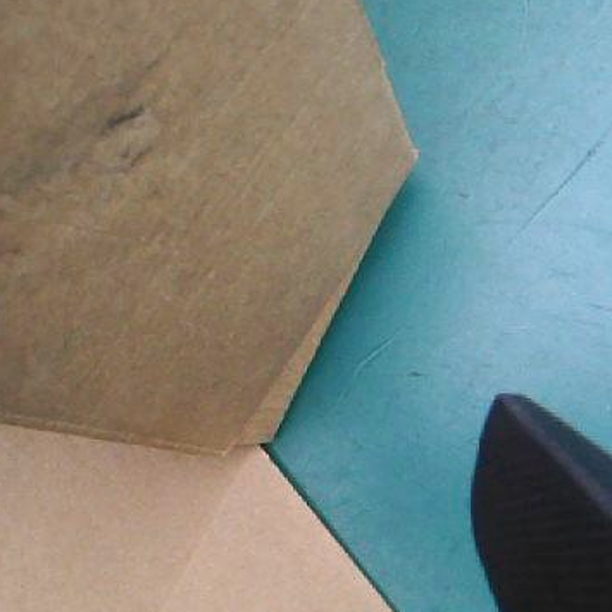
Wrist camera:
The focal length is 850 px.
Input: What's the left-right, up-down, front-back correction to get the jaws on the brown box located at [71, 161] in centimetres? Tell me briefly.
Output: The move is 2.0 centimeters to the left, 3.8 centimeters up and 1.6 centimeters forward.
